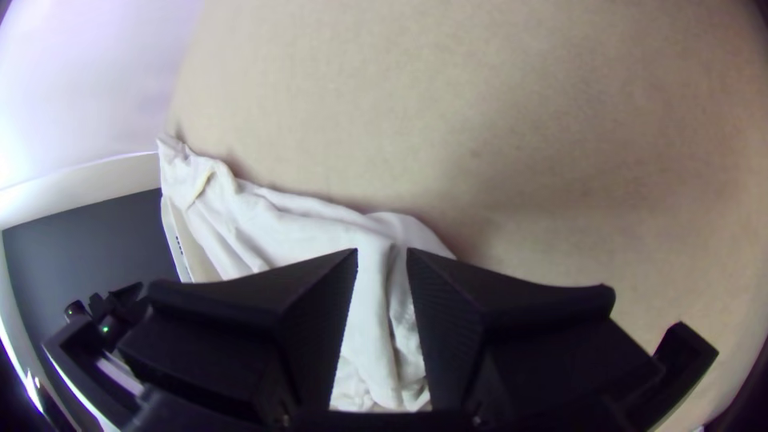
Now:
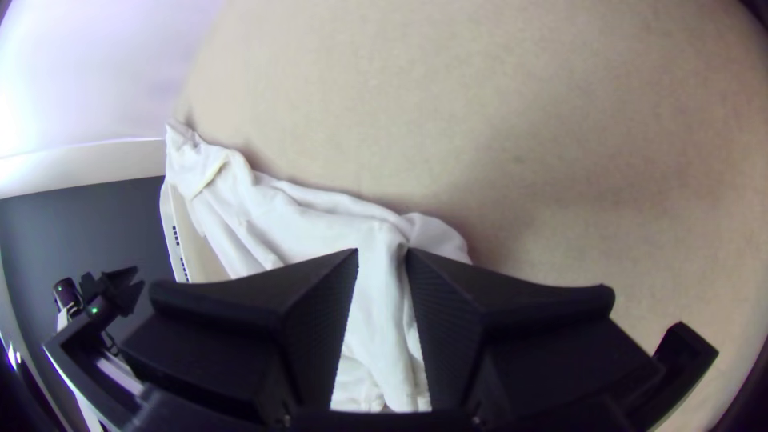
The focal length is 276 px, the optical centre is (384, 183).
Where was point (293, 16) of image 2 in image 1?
[259, 25]
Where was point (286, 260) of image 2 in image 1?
[271, 264]
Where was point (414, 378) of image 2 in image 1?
[398, 372]
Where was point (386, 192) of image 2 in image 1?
[353, 194]
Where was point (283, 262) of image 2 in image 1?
[269, 265]
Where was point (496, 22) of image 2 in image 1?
[444, 11]
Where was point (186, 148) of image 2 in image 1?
[177, 161]
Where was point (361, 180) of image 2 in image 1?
[330, 183]
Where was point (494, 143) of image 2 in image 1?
[449, 138]
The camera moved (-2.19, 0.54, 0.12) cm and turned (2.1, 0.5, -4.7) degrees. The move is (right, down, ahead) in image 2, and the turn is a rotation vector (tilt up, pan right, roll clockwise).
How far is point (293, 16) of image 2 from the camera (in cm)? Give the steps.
Same point in image 1: (259, 25)
Lens distortion: too large to triangulate
Estimated depth ≈ 20.5 cm
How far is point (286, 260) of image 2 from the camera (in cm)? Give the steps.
Same point in image 1: (271, 264)
Lens distortion: too large to triangulate
Estimated depth ≈ 20.4 cm
